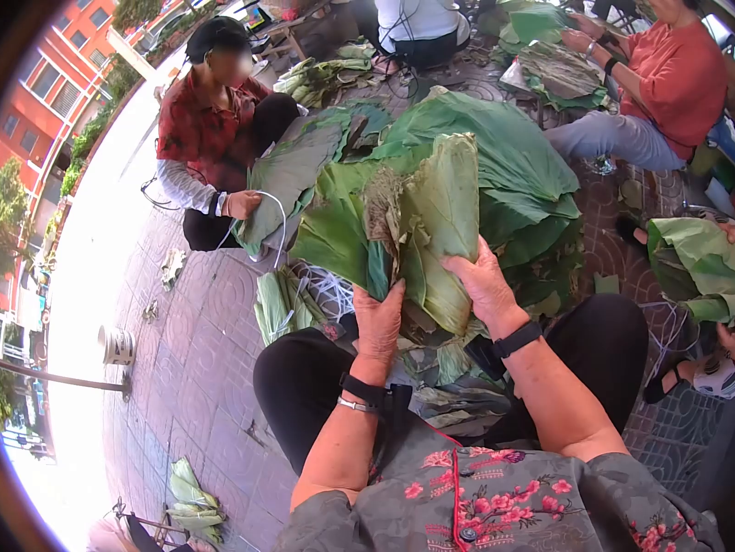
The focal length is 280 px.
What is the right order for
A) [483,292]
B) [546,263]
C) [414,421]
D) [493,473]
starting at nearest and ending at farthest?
1. [493,473]
2. [483,292]
3. [414,421]
4. [546,263]

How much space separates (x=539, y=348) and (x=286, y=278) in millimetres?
858

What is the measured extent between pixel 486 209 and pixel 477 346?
0.258 metres

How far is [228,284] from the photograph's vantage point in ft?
3.820

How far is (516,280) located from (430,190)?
1.304 ft

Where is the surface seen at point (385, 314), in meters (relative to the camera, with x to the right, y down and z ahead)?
(0.023, 0.049, 0.364)

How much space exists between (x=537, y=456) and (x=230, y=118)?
3.477 ft

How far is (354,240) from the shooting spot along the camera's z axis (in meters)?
0.385

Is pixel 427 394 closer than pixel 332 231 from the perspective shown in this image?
No

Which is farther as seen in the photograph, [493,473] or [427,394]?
[427,394]

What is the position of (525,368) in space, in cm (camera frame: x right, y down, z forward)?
(19.3, 11.6, 29.7)

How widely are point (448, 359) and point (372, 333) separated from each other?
498 millimetres

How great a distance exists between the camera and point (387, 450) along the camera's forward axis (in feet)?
1.209

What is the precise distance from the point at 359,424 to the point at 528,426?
24.1 cm

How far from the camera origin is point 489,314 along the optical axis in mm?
340

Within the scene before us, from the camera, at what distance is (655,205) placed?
0.660m

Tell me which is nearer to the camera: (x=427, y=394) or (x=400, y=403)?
(x=400, y=403)

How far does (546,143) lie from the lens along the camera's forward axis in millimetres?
543

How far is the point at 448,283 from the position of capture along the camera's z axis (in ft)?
1.266

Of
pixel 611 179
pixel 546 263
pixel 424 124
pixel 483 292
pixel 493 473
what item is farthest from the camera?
pixel 611 179

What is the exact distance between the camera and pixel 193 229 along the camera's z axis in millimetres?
782

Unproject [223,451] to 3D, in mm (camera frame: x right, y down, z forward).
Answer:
(-671, 769, 966)

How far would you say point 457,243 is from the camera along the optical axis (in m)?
0.383
